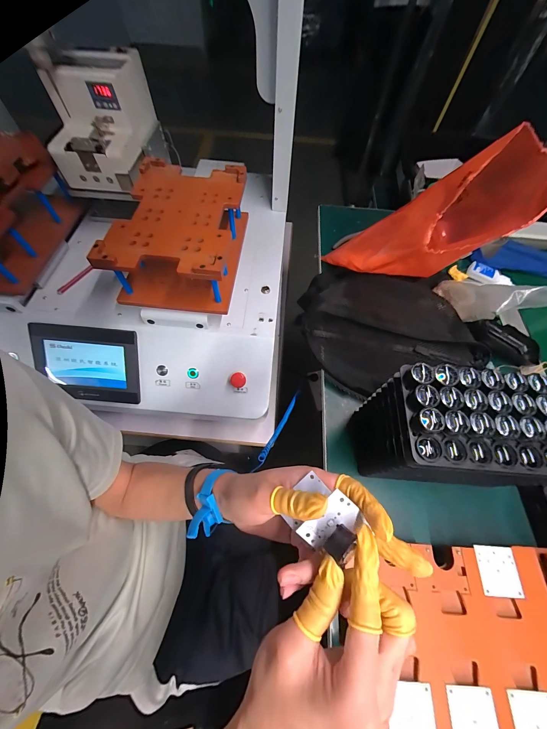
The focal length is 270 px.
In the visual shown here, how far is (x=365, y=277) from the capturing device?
1.580ft

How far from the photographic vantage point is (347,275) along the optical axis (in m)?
0.503

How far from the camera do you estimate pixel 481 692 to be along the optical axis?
0.264m

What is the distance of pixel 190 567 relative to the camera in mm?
450

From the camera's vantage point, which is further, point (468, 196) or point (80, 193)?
point (80, 193)

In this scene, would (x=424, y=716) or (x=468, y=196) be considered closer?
(x=424, y=716)

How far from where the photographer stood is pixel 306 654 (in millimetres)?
167

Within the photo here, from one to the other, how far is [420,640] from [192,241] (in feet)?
1.861

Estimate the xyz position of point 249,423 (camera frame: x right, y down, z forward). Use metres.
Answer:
(-0.053, 0.130, 0.592)

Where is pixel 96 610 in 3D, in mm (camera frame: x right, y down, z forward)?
(-215, 299, 328)

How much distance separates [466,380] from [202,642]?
20.31 inches

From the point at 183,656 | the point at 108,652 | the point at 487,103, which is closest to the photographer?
the point at 108,652

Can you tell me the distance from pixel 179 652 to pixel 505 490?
0.520 meters

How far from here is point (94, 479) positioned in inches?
12.15

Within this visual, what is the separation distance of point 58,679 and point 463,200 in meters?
0.868

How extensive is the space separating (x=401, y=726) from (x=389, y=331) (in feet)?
1.478

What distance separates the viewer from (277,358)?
0.754 meters

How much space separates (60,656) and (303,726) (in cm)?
25.0

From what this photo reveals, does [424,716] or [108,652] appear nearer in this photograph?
[424,716]

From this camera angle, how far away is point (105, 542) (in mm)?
363

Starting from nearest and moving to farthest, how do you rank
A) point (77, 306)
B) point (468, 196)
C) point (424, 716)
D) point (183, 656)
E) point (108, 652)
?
point (424, 716) → point (108, 652) → point (183, 656) → point (468, 196) → point (77, 306)

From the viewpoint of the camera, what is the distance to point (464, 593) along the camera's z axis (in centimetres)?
29.9

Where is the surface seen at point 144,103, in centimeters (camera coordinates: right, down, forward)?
(-23.9, -48.5, 50.2)
